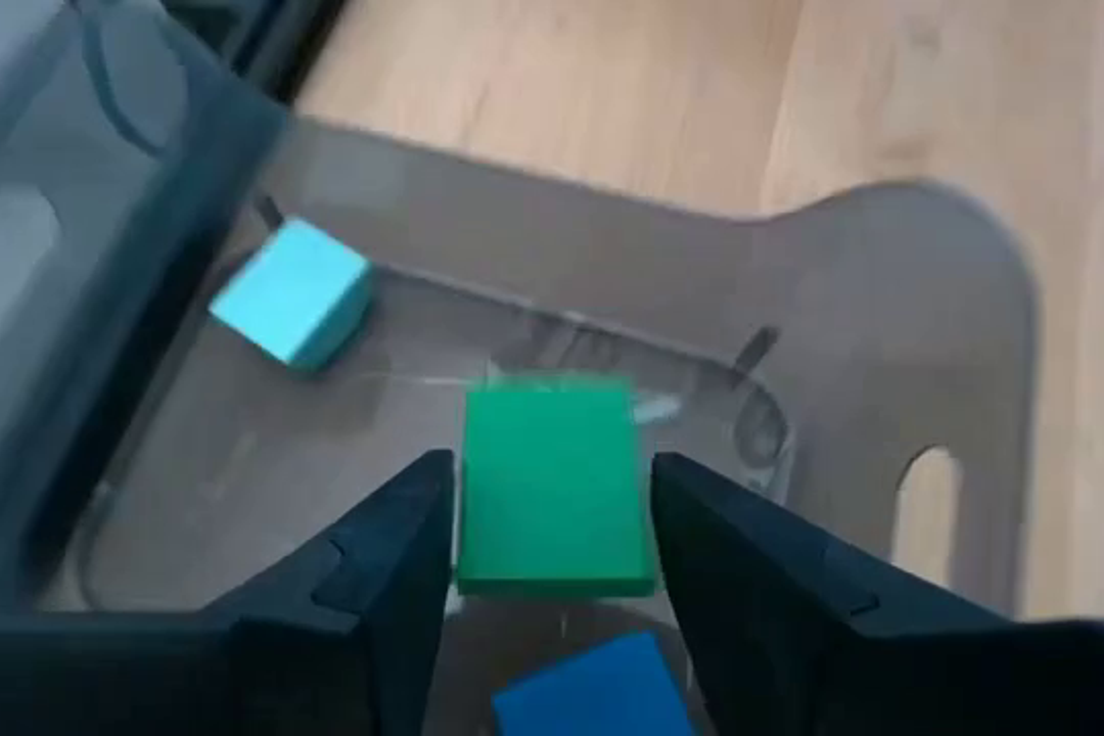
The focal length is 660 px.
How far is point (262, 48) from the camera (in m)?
0.218
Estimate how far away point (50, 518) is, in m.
0.177
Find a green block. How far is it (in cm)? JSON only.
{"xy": [553, 512], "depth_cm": 9.9}
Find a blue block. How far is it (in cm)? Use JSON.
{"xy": [293, 303], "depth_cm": 18.2}
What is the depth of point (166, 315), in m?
0.196
